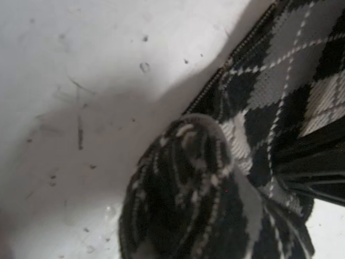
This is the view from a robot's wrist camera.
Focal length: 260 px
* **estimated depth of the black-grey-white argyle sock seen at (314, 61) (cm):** 10
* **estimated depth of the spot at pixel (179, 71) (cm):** 10
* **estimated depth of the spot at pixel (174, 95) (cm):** 10
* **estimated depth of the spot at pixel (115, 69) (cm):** 10
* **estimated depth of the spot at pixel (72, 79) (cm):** 10
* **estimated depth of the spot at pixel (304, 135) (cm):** 11
